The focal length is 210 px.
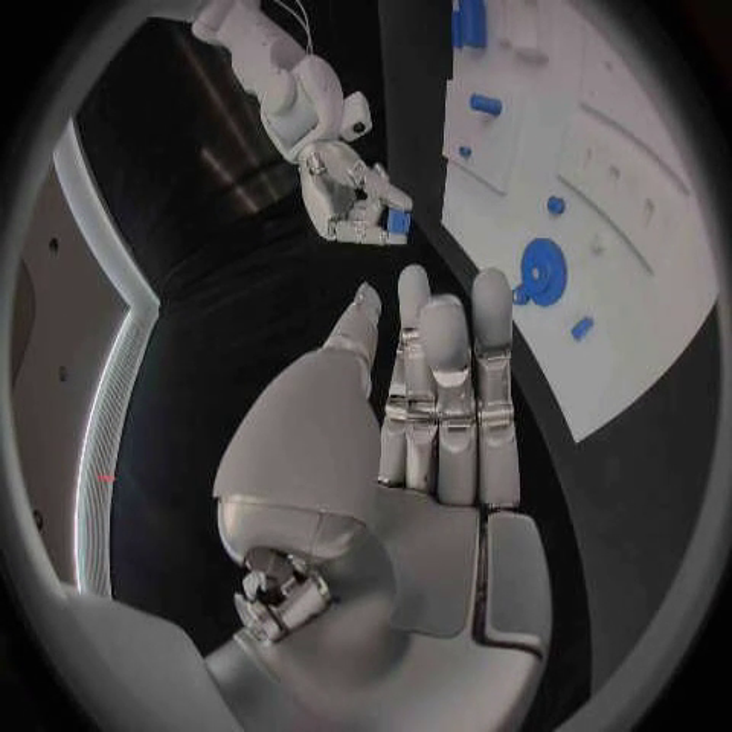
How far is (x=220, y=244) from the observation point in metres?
1.15

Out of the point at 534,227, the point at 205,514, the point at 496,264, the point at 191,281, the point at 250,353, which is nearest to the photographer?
the point at 534,227

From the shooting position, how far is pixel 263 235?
119.0 cm

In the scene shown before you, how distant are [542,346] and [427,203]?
341 mm

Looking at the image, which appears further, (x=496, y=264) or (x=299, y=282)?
(x=299, y=282)

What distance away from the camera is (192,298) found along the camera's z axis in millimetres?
1159

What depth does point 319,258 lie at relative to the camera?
1048 mm

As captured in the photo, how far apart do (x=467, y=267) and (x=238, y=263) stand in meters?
1.47

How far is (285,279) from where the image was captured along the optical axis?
1.02 m

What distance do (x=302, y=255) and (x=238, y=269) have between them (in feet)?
1.64

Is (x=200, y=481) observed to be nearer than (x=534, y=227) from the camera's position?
No

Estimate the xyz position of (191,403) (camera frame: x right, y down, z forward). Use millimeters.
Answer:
(-844, 137, 763)

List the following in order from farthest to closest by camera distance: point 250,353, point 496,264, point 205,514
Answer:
point 250,353
point 205,514
point 496,264

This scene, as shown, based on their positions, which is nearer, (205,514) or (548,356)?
(548,356)

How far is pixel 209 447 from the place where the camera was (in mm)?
661

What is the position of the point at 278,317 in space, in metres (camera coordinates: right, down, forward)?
(-0.424, -0.184, 0.904)

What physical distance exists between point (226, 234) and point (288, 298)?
0.78 metres

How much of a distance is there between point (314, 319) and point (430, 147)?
26.81 inches

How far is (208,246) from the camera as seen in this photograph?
1128mm

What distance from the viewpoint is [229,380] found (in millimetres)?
793

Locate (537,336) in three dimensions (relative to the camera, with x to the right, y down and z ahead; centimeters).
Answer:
(20.4, -3.0, 20.3)

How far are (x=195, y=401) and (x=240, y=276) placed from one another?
2.276 ft

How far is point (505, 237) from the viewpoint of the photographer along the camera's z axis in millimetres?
214
